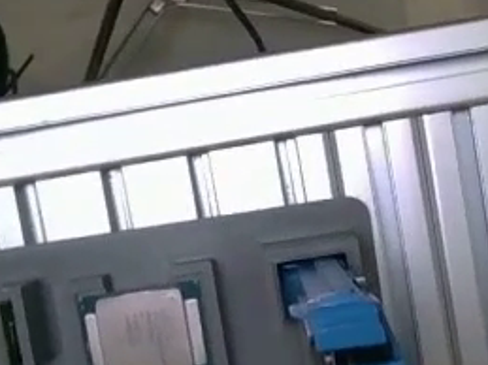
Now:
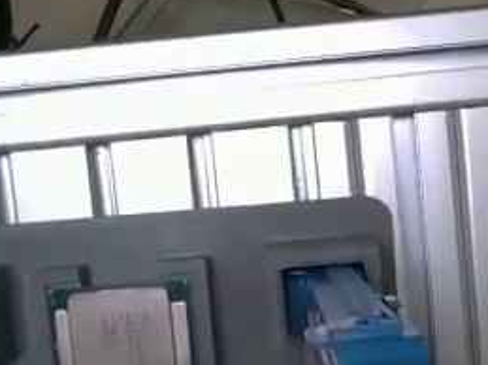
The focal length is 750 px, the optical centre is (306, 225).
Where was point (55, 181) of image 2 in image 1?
[76, 203]
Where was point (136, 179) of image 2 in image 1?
[146, 197]
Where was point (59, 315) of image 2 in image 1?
[88, 318]
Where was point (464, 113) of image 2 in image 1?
[425, 119]
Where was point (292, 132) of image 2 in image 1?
[278, 146]
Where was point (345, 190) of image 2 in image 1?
[327, 193]
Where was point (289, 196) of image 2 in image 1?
[279, 202]
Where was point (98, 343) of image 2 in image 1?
[124, 340]
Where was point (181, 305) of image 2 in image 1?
[193, 302]
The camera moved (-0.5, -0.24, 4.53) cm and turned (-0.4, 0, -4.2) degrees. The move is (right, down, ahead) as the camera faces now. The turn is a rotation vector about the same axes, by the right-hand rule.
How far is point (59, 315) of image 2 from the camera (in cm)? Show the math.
Same point in image 1: (88, 318)
Lens distortion: small
With the camera's turn undone = (88, 318) rotated by (0.4, 0, 4.2) degrees = (82, 296)
Disparity in x = 82 - 59 = 23 px
Pixels from centre = 82 - 306 = -224 px
Depth = (focal length * move right - pixels from centre * move ahead) / disparity = (750 * (-0.5) - (-224) * 4.53) / 23 = (-375 - (-1014.72)) / 23 = 639.72 / 23 = 27.8 cm
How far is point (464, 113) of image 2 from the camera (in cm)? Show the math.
Same point in image 1: (425, 119)
Lens distortion: small
With the camera's turn undone = (425, 119) rotated by (0.4, 0, 4.2) degrees = (433, 123)
Disparity in x = 433 - 464 = -31 px
Pixels from centre = 433 - 306 = 127 px
Depth = (focal length * move right - pixels from centre * move ahead) / disparity = (750 * (-0.5) - 127 * 4.53) / (-31) = (-375 - 575.31) / (-31) = -950.31 / (-31) = 30.7 cm
